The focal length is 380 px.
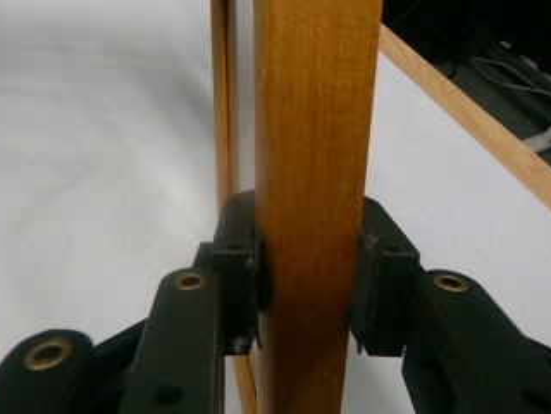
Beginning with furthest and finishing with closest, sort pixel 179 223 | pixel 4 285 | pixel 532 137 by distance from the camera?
pixel 532 137, pixel 179 223, pixel 4 285

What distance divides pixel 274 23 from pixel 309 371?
7.5 centimetres

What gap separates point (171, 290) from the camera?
0.219 feet

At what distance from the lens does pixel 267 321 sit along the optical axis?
86mm

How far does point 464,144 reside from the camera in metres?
0.357

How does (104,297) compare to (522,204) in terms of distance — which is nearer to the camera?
(104,297)

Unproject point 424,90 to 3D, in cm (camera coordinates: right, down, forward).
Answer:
(17.0, -13.3, 43.4)

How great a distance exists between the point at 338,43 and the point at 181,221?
0.193 metres

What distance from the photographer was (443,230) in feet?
0.941

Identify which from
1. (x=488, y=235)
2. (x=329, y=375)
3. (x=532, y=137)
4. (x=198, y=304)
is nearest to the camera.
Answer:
(x=198, y=304)

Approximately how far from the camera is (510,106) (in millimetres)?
1617

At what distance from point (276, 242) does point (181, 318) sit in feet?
0.086

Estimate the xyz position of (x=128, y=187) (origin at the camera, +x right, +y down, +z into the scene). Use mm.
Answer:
(-99, -13, 246)

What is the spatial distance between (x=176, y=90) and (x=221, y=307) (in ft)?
0.934

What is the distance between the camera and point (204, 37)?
367 millimetres

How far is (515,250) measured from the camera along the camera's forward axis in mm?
291

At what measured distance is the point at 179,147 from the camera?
0.278 m

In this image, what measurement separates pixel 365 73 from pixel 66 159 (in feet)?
0.784

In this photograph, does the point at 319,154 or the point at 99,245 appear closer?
the point at 319,154

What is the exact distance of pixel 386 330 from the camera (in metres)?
0.079

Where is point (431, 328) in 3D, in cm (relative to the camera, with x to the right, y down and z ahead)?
(2.6, 2.0, 6.3)

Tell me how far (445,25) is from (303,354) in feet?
5.308

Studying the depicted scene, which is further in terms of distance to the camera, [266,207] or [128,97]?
[128,97]
